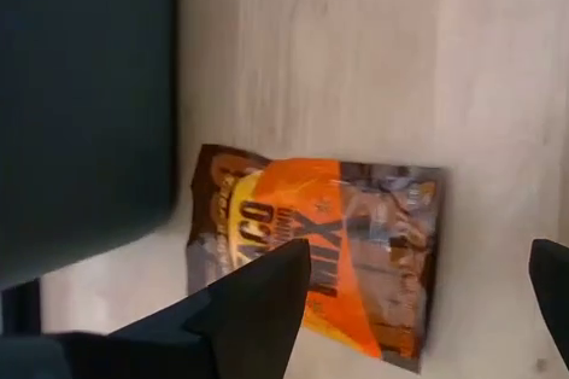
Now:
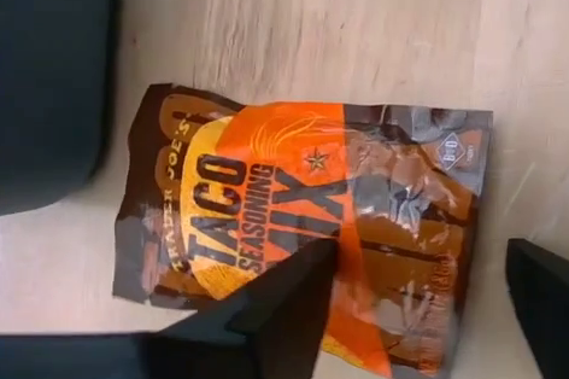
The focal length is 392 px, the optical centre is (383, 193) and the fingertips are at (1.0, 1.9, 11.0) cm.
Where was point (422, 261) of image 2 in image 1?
[395, 276]
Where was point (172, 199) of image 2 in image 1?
[224, 232]
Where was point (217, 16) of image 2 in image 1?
[247, 93]
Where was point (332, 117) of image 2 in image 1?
[331, 172]
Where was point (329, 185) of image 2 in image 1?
[331, 223]
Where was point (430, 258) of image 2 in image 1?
[401, 275]
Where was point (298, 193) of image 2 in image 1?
[310, 229]
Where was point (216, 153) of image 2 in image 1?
[252, 199]
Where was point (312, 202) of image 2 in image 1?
[320, 235]
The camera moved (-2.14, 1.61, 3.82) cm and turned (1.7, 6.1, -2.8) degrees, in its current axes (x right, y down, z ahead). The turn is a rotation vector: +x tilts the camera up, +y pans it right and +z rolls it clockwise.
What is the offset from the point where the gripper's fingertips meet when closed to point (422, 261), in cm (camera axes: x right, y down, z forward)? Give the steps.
Match in image 1: (395, 276)
Lens distortion: small
With the camera's turn undone = (395, 276) rotated by (-1.7, -6.1, 2.8) degrees = (349, 288)
Parallax in x = 349 − 422 = -73 px
Pixels from centre = 349 − 383 = -34 px
Depth = (focal length × move right − pixels from centre × move ahead) ÷ parallax = (392 × (-2.14) − (-34) × 3.82) ÷ (-73) = (-838.88 − (-129.88)) ÷ (-73) = -709 ÷ (-73) = 9.7 cm
Right of the camera = (x − centre x) × depth ÷ focal length = (422 − 383) × 9.7 ÷ 392 = 1.0 cm
Down from the camera = (y − centre y) × depth ÷ focal length = (261 − 193) × 9.7 ÷ 392 = 1.7 cm
Offset = (right, down, depth) − fingertips = (1.0, 1.7, 9.7) − (1.0, 1.9, 11.0) = (0.0, -0.2, -1.3) cm
Between the fingers? yes
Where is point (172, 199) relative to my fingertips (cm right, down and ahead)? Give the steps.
Match in image 1: (224, 232)
Lens distortion: small
With the camera's turn undone = (224, 232) rotated by (-1.7, -6.1, 2.8) degrees = (170, 237)
Parallax in y = 237 − 199 = 38 px
Pixels from centre = 237 − 193 = 44 px
Depth = (focal length × move down − pixels from centre × move ahead) ÷ parallax = (392 × 1.61 − 44 × 3.82) ÷ 38 = (631.12 − 168.08) ÷ 38 = 463.04 ÷ 38 = 12.2 cm
Right of the camera = (x − centre x) × depth ÷ focal length = (172 − 383) × 12.2 ÷ 392 = -6.6 cm
Down from the camera = (y − centre y) × depth ÷ focal length = (199 − 193) × 12.2 ÷ 392 = 0.2 cm
Offset = (right, down, depth) − fingertips = (-6.6, 0.2, 12.2) − (1.0, 1.9, 11.0) = (-7.6, -1.7, 1.2) cm
Between the fingers? no
